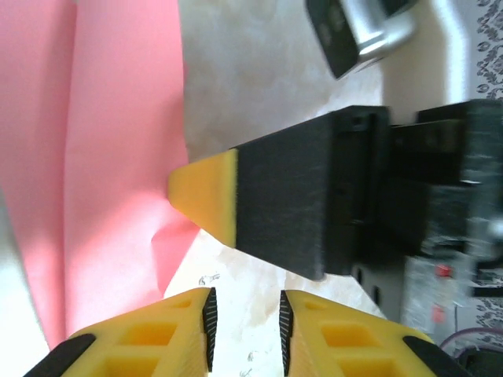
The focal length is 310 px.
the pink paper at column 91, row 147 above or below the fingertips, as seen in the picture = Above
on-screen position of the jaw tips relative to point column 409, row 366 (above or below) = Above
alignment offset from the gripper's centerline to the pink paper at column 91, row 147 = Left by 6.4 centimetres, then up by 3.3 centimetres
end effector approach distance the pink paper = 5.1 centimetres
